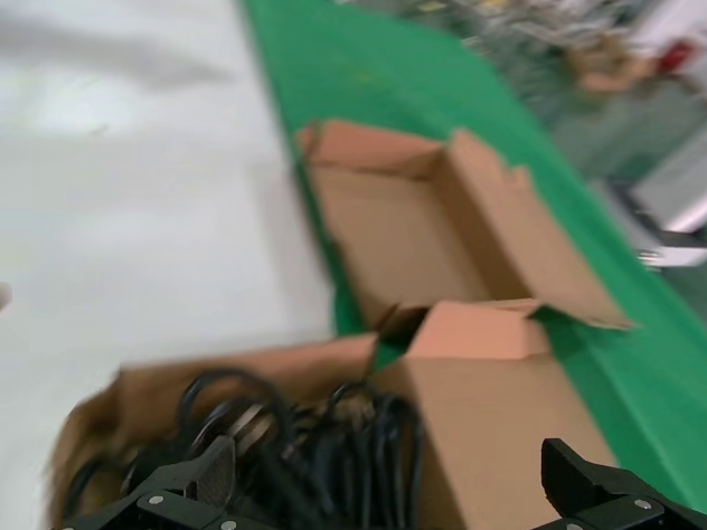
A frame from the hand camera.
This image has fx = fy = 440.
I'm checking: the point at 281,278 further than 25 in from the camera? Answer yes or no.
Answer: No
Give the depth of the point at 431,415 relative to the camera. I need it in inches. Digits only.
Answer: 12.6
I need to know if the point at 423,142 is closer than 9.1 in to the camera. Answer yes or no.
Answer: No
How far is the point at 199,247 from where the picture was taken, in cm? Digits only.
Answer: 38.3
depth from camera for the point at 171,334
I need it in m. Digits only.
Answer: 0.326
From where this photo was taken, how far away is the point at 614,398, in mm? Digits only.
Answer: 448
